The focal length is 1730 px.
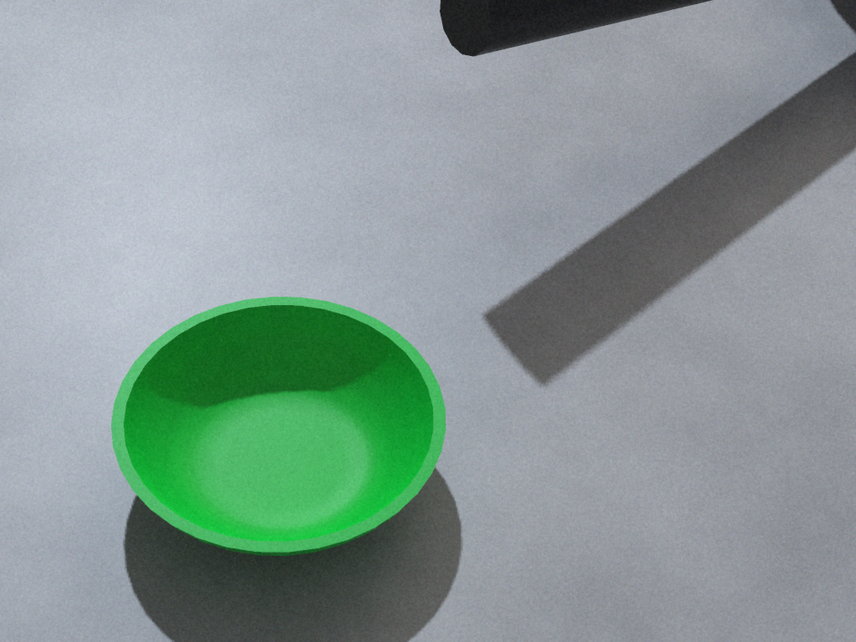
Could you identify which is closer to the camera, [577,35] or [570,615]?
[570,615]

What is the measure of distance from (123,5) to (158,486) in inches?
8.26

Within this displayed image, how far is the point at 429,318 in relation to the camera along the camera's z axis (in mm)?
473

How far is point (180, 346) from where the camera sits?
0.438m

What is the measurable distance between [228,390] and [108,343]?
0.131ft

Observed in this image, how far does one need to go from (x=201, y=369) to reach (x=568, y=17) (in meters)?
0.138

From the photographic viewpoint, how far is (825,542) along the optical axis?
42.7 cm

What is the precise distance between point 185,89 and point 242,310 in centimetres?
11.8

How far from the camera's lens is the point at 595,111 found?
537 mm

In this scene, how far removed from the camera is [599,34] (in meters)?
0.564

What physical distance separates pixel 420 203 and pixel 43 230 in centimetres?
10.8

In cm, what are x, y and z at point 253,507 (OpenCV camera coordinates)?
(-4.3, 4.6, 42.2)

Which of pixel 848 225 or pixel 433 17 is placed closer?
pixel 848 225

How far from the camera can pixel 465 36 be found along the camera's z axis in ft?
1.519

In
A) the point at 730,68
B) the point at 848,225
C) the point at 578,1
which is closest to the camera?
the point at 578,1

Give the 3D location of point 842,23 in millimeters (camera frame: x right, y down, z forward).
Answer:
(138, -99, 574)

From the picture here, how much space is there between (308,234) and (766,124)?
0.493ft

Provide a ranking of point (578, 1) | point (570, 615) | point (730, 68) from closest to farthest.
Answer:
1. point (570, 615)
2. point (578, 1)
3. point (730, 68)

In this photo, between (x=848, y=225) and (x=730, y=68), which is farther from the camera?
(x=730, y=68)

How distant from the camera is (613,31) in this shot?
1.857ft

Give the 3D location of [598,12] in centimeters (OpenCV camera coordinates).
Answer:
(4.7, -8.5, 47.6)

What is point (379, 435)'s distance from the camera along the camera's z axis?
1.433ft

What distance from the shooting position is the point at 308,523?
0.419 meters
